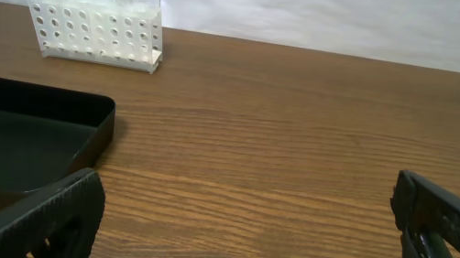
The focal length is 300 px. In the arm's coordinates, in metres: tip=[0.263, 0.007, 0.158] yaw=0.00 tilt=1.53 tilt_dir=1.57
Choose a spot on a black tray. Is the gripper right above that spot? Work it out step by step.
Black tray: at (19, 139)
Going straight down, the gripper lands: below the picture
Offset right in the picture: about -0.230 m
Offset up in the picture: about 0.175 m
Picture right, in the arm's axes = (cos(yaw), sin(yaw)) = (cos(0.00), sin(0.00)) = (1.000, 0.000)
Picture up, in the arm's axes = (-sin(yaw), cos(yaw)) = (0.000, 1.000)
Move = offset right * picture right + offset up * picture up = -0.230 * (1.000, 0.000) + 0.175 * (0.000, 1.000) = (-0.230, 0.175) m
New position = tip + move = (0.263, 0.007) + (-0.230, 0.175) = (0.033, 0.182) m
Length of the move = sqrt((-0.230)^2 + 0.175^2) = 0.289 m
Lined up (within 0.02 m)? 0.289 >= 0.02, so no
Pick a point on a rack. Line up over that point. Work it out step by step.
Rack: at (97, 31)
Going straight down, the gripper lands: below the picture
Offset right in the picture: about -0.220 m
Offset up in the picture: about 0.356 m
Picture right, in the arm's axes = (cos(yaw), sin(yaw)) = (cos(0.00), sin(0.00)) = (1.000, 0.000)
Picture up, in the arm's axes = (-sin(yaw), cos(yaw)) = (0.000, 1.000)
Move = offset right * picture right + offset up * picture up = -0.220 * (1.000, 0.000) + 0.356 * (0.000, 1.000) = (-0.220, 0.356) m
New position = tip + move = (0.263, 0.007) + (-0.220, 0.356) = (0.043, 0.363) m
Length of the move = sqrt((-0.220)^2 + 0.356^2) = 0.418 m
Lined up before the move (within 0.02 m)? 0.418 >= 0.02, so no
